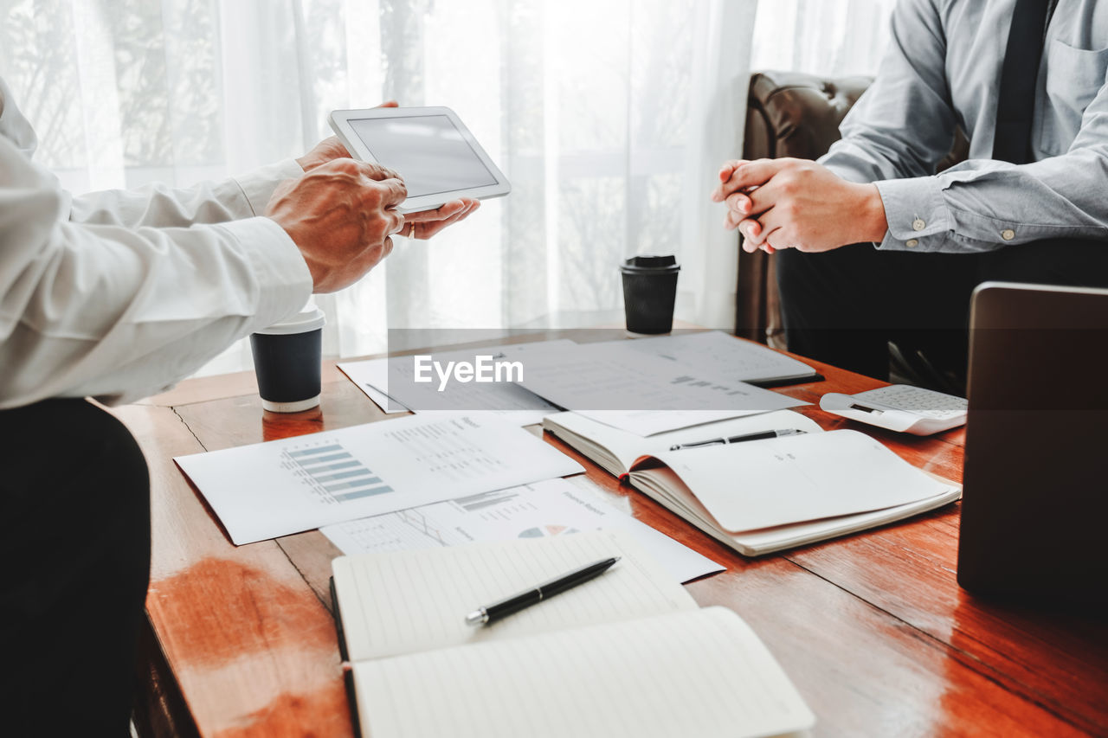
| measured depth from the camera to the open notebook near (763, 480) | 87.3 centimetres |
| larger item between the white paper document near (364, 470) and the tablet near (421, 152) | the white paper document |
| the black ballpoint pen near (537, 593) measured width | 1.0 centimetres |
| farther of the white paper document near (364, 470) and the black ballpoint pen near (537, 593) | the white paper document |
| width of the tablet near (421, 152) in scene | 11.5 centimetres |
